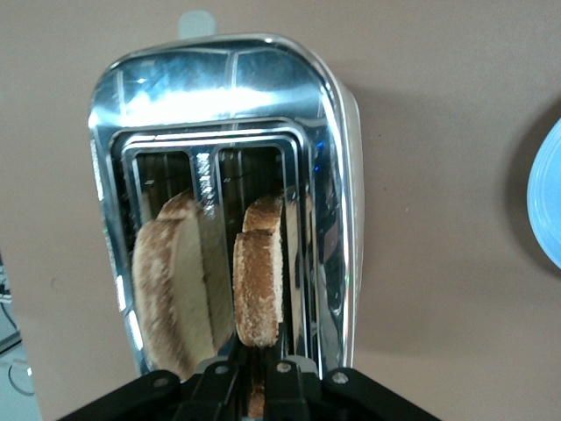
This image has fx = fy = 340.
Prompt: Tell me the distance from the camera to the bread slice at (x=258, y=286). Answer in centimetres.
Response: 13.8

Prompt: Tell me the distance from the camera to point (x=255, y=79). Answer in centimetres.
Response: 16.4

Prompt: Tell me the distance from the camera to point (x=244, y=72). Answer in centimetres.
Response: 16.4

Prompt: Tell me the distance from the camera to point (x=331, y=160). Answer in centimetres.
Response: 16.8

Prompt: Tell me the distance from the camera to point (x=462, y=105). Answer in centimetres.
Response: 30.5

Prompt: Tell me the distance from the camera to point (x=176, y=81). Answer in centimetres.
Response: 17.4

